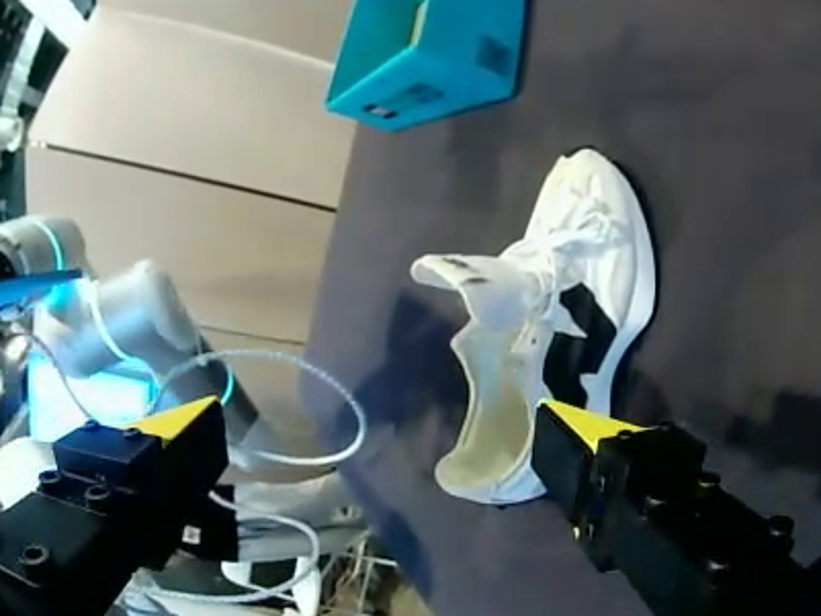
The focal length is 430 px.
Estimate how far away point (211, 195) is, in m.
1.605
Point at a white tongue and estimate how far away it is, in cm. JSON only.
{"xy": [496, 289], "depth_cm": 24.7}
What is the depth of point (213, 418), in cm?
10.8
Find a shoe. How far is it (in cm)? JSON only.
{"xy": [559, 308], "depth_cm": 27.3}
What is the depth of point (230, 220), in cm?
167.7
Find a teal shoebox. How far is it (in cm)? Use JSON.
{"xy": [437, 23], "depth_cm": 43.1}
